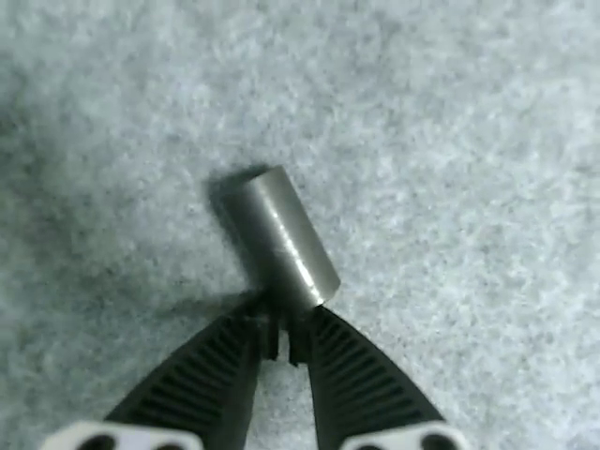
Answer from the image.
**Q: distance between the sleeve located at column 286, row 239 and the surface at column 583, row 172? I need it in centimeters. Roughly is fine. Just the number.**
8

**Q: distance between the surface at column 200, row 400 and the surface at column 469, row 109? I need it in centimeters. Roughly is fine. Just the number.**
9

**Q: distance between the surface at column 322, row 205 and the surface at column 155, row 225? I need it in centimeters. Roughly is fine. Just the number.**
4

**Q: distance between the surface at column 182, row 237 and the surface at column 98, row 399? I need it in centimeters. Roughly is fine. Just the number.**
6

**Depth reading at the sleeve located at column 286, row 239? I need it in centimeters. Roughly is fine. Just the number.**
10

**Order the surface at column 469, row 109 and the surface at column 98, row 399 by distance to the camera: which is closest?**
surface at column 469, row 109

